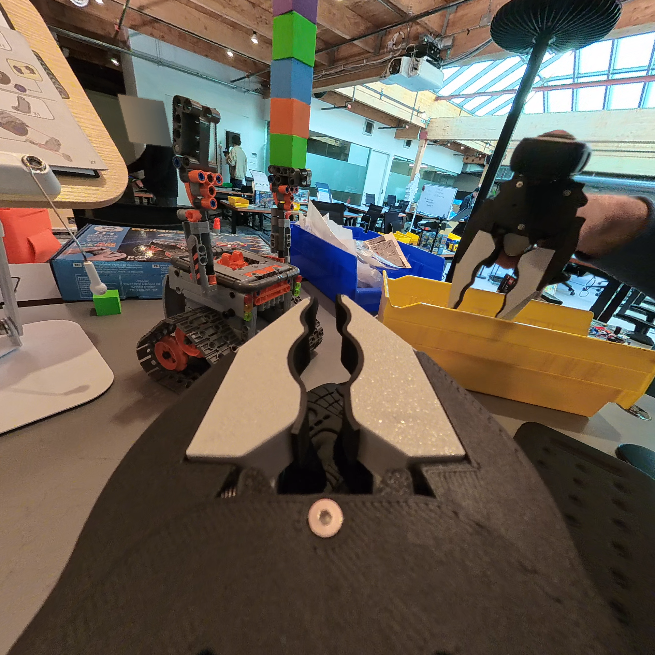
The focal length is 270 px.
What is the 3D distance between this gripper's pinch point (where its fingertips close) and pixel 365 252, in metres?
0.424

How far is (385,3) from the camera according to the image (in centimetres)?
357.8

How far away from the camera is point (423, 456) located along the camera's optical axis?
0.063 meters

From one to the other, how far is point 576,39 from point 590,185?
5311 mm

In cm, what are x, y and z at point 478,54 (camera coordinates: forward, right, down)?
(353.0, 193.9, -350.4)

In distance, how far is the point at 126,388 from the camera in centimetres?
25.5

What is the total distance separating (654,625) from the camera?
0.141 meters

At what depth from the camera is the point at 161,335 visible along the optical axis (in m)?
0.258

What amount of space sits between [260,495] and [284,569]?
14mm

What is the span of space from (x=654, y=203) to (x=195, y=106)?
0.433 metres

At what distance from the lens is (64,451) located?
196mm

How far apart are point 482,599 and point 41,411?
1.009 ft

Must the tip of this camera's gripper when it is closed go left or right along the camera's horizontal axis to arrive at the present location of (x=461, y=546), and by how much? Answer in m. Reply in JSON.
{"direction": "right", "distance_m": 0.022}

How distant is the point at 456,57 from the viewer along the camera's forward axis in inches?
144.24

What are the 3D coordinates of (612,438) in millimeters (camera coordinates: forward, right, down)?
(304, 315, 123)

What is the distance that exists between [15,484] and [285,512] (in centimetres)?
23.5

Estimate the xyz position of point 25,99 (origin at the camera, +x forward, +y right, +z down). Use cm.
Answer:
(20.9, -23.1, -17.4)

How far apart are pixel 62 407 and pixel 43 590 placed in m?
0.133

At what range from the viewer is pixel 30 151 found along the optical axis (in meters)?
0.198

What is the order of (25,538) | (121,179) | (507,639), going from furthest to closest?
1. (121,179)
2. (25,538)
3. (507,639)

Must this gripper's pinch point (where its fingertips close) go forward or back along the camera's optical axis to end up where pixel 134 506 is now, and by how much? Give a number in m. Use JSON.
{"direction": "back", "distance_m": 0.097}

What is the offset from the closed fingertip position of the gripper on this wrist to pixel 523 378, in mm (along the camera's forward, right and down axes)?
(164, 225, 74)

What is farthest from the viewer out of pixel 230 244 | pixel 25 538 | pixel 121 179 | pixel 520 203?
pixel 230 244

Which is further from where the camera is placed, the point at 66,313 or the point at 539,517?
the point at 66,313

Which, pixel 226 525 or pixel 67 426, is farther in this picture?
pixel 67 426

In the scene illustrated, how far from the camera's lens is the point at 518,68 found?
4.626 meters

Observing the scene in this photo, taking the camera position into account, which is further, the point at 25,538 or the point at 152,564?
the point at 25,538
